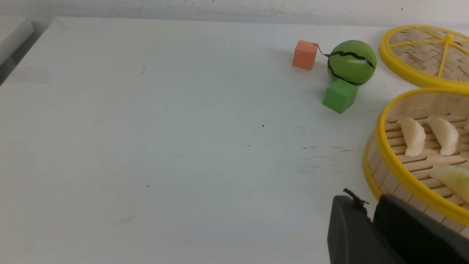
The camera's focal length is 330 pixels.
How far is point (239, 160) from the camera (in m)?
0.440
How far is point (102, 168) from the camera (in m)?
0.423
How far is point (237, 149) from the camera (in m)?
0.454
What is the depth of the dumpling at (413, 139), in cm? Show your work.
Physical span ≈ 5.2 cm
Opposite edges: (408, 118), (418, 155)
Span in the image = √((418 - 408)² + (155 - 118)²) = 38 px
Distance from the camera = focal length · physical span / span in the image = 330 · 5.2 / 38 = 45.2 cm
